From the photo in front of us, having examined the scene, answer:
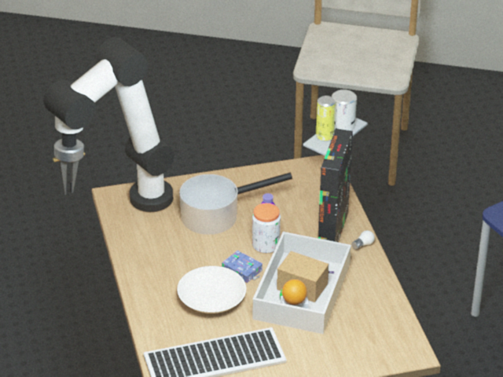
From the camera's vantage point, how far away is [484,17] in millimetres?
6595

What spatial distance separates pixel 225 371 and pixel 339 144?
2.460 feet

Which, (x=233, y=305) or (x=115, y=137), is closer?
(x=233, y=305)

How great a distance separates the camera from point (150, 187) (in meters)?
4.578

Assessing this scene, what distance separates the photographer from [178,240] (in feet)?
14.778

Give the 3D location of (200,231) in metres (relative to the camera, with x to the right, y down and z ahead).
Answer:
(-0.151, 0.125, 4.524)

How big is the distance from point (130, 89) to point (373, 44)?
1.943 m

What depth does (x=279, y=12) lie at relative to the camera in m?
6.793

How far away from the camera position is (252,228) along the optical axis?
444.0 cm

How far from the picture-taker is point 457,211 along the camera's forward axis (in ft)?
19.574

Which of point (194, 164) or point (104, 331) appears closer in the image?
point (104, 331)

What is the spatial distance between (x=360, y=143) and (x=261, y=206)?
1.948 meters

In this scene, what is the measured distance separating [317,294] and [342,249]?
0.177 meters

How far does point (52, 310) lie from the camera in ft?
18.062

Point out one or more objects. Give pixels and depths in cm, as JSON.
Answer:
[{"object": "jar", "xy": [266, 228], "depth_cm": 439.9}, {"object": "can", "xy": [325, 118], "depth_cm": 456.8}]

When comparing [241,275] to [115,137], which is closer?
[241,275]

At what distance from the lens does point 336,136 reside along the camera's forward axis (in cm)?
439.8

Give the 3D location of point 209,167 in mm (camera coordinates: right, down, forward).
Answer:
(-168, -83, 6176)
